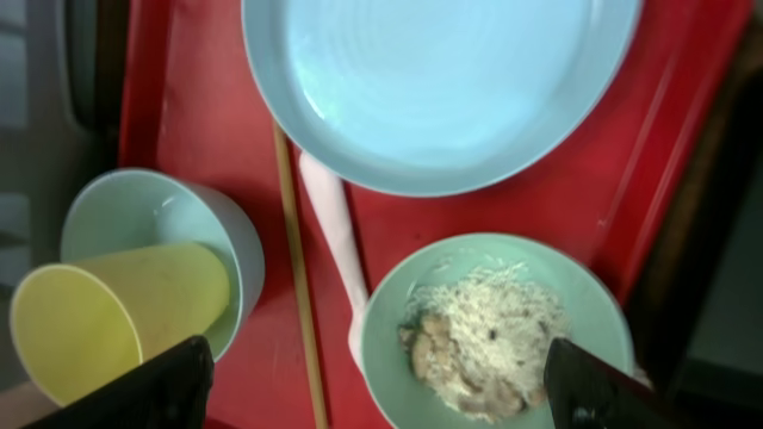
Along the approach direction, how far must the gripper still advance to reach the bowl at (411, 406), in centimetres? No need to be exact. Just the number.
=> 8
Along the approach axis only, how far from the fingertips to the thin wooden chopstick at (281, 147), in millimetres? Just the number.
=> 148
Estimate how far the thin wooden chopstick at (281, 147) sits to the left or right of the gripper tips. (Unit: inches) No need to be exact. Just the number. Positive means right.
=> -2
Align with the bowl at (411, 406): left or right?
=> right
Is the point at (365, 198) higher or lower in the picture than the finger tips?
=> higher
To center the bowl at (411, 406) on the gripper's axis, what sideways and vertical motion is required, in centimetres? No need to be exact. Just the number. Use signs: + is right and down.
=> (2, 11)
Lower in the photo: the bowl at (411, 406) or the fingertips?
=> the bowl at (411, 406)
